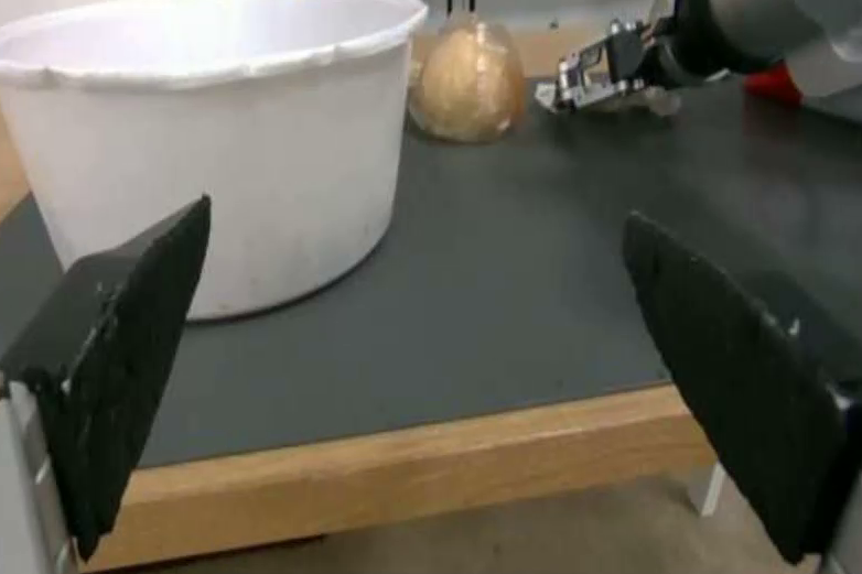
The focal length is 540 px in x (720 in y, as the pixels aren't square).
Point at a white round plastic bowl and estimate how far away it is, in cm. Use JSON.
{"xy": [258, 98], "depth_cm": 19.6}
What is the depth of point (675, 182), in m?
0.335
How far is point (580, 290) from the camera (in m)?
0.245
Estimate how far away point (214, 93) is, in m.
0.190
